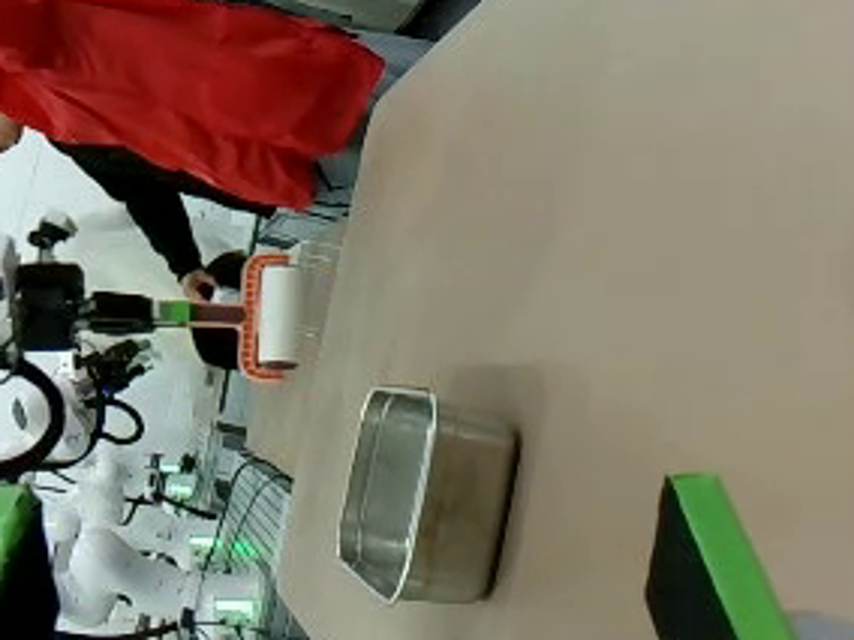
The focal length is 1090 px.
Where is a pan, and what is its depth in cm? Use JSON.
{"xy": [425, 500], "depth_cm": 57.8}
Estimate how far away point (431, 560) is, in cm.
57.9
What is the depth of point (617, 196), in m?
0.564
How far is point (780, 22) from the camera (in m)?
0.439
